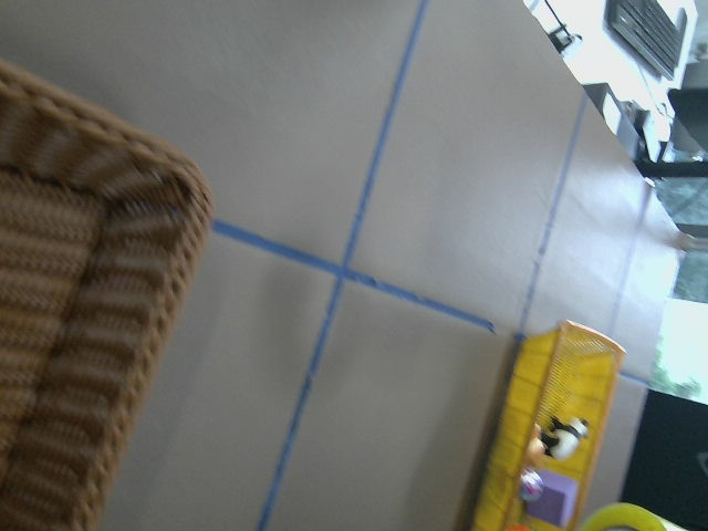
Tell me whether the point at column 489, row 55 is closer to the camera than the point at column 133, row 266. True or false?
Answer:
False.
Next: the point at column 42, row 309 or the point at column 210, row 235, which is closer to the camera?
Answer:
The point at column 42, row 309.
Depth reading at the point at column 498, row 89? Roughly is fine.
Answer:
25 in.
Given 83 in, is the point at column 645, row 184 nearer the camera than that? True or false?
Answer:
True.
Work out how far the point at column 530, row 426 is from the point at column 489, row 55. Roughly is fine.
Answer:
19 in.
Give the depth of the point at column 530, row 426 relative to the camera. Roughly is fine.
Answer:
28 in.
